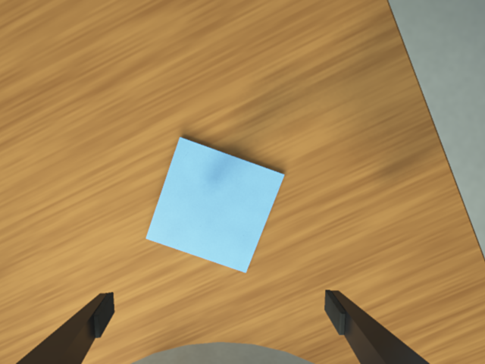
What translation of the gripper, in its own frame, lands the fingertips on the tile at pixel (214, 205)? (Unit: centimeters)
0.3 cm to the left, 2.7 cm up and 7.5 cm forward.

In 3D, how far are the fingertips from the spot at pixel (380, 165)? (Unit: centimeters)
14.2 cm.

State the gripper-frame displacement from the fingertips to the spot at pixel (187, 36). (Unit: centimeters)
2.0 cm to the left, 13.4 cm up and 7.9 cm forward.

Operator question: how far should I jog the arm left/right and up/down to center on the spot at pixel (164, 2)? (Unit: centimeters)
3.4 cm to the left and 15.4 cm up.

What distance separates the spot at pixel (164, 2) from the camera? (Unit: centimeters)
20.4 cm.

